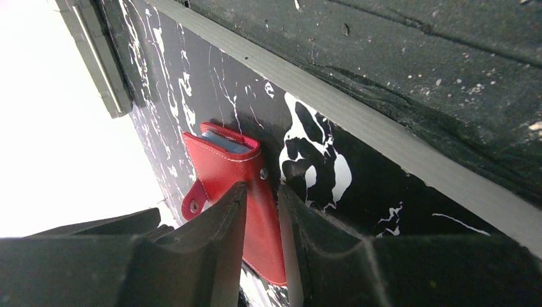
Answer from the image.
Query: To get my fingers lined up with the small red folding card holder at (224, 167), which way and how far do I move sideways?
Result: Left by 2cm
